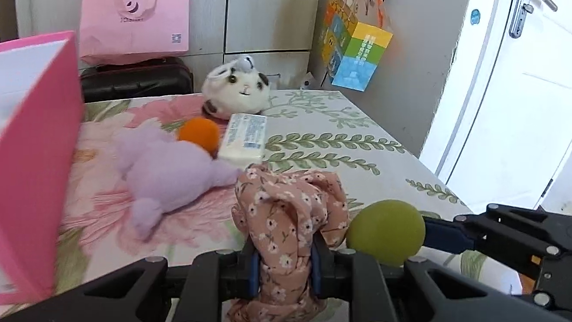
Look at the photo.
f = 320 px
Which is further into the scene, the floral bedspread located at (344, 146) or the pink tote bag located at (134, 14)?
The pink tote bag
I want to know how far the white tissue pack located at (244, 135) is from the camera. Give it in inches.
12.7 inches
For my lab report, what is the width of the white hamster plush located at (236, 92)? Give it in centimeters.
7.7 centimeters
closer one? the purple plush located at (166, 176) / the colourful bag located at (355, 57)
The purple plush
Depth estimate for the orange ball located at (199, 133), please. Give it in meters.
0.292 meters
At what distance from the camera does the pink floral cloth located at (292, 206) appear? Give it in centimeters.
12.3 centimeters
